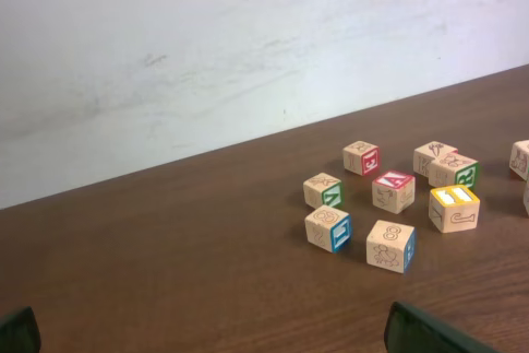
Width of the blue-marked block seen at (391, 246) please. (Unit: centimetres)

4

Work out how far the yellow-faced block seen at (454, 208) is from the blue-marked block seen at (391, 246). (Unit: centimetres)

8

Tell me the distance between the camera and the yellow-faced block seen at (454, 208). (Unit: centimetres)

31

